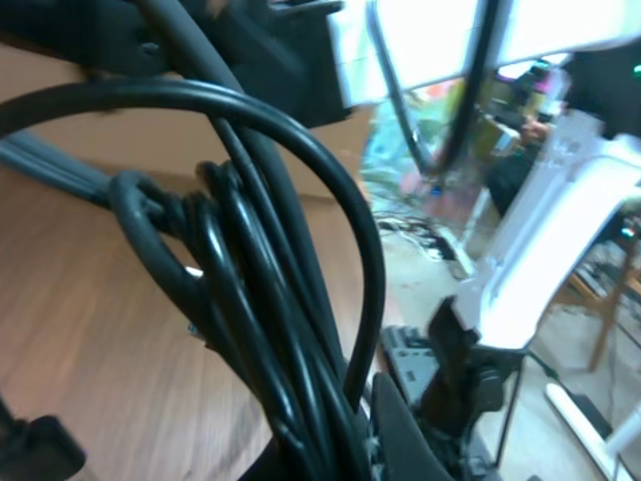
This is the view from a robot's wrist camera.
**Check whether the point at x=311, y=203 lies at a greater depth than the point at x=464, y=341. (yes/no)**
Yes.

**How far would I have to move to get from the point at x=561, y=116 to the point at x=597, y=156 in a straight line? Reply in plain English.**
Around 4.6 cm.

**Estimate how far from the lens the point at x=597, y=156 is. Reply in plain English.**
The depth is 28.1 cm.

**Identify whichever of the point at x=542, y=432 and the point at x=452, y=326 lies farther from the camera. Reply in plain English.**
I think the point at x=542, y=432.

